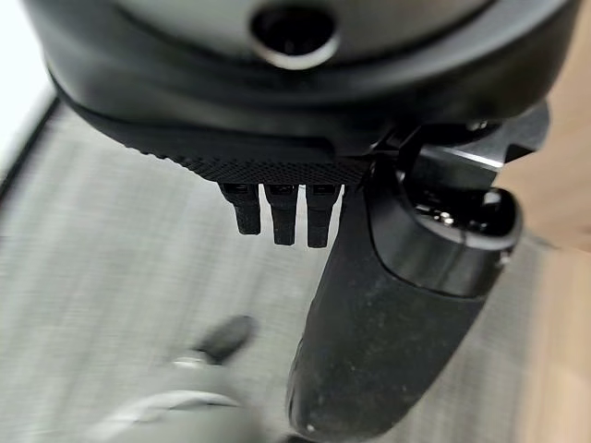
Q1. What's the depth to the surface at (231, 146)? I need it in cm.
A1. Approximately 5.7 centimeters.

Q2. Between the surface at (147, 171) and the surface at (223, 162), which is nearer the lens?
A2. The surface at (223, 162).

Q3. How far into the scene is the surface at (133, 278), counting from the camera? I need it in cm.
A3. Approximately 52.5 centimeters.

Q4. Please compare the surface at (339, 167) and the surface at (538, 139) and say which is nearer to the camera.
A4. The surface at (538, 139).

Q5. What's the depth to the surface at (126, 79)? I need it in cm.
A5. Approximately 4.4 centimeters.

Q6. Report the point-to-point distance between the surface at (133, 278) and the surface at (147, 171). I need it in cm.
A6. Approximately 21.6 centimeters.

